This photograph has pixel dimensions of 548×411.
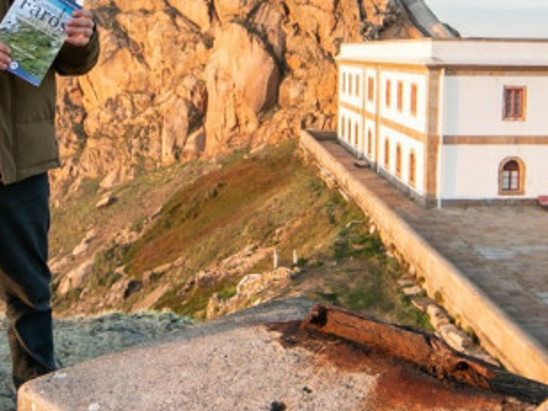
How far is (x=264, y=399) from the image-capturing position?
2823 millimetres

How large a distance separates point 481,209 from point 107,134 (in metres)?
32.9

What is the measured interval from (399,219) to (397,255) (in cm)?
109

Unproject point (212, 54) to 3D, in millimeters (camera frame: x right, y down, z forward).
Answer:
(-3789, -9373, 48242)

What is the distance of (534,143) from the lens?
24.0 meters

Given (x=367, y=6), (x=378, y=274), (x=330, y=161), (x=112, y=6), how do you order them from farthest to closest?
(x=112, y=6) > (x=367, y=6) > (x=330, y=161) > (x=378, y=274)

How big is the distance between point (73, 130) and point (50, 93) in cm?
5160

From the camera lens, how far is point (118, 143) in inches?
1996

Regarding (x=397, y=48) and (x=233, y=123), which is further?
(x=233, y=123)

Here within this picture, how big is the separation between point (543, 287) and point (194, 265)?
13.7 metres

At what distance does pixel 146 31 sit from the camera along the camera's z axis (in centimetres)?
5249

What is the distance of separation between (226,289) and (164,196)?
2142 cm

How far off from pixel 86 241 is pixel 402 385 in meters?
39.1

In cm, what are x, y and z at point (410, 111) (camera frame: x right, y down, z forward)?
(440, -309, 2547)

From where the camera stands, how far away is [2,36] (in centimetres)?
300

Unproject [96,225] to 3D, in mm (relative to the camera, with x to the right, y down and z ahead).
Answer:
(-9574, 987, 42925)

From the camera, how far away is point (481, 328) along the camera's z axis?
13.0 meters

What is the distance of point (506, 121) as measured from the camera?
23.8 meters

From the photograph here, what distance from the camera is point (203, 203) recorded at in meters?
35.6

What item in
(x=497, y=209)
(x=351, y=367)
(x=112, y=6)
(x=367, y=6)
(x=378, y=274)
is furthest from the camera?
(x=112, y=6)

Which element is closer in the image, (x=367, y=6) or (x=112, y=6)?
(x=367, y=6)

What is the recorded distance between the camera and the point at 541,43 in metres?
23.8

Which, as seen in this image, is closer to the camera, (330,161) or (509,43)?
(509,43)
